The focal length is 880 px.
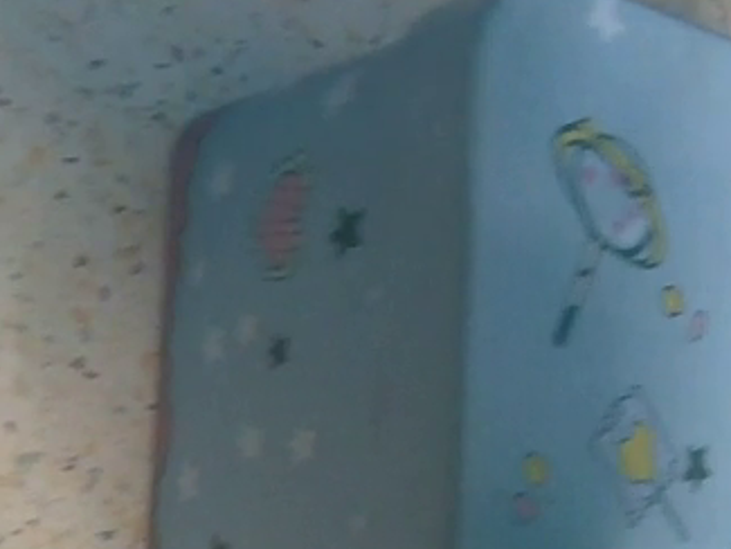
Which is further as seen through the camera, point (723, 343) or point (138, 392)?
point (138, 392)

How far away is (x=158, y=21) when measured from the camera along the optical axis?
0.153 m

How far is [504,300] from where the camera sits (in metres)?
0.096

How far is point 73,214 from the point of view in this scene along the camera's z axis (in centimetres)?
14.2

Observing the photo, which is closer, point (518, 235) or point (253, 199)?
point (518, 235)

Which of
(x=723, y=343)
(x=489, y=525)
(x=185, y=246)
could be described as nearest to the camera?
(x=489, y=525)

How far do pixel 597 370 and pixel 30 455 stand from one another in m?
0.088

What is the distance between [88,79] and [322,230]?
57mm

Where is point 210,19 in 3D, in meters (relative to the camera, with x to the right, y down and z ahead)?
(-0.029, -0.047, 0.160)

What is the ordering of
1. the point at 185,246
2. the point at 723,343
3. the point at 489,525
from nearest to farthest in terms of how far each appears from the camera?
the point at 489,525, the point at 723,343, the point at 185,246

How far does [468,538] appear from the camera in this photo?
0.092 metres

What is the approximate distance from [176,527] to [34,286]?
46 millimetres

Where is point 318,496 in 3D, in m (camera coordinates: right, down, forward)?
(-0.006, 0.028, 0.110)

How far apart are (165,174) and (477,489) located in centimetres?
8.6

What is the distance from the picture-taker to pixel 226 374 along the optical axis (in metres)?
0.131

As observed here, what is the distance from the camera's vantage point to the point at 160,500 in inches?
5.72

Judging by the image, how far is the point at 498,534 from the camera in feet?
0.310

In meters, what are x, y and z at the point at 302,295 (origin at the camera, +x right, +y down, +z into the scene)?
(-0.009, 0.003, 0.117)

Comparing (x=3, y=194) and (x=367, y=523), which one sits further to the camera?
(x=3, y=194)

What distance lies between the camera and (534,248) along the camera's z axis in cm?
9.9

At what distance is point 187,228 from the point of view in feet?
0.479

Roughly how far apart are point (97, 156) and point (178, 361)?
3.7 cm
